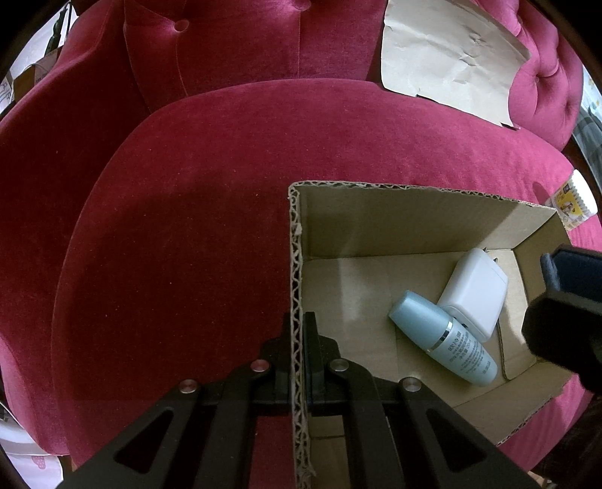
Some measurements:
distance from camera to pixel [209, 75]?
25.8 cm.
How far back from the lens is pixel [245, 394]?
6.3 cm.
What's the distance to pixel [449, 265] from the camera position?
14.0 cm.
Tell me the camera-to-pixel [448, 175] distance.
17.8 cm.
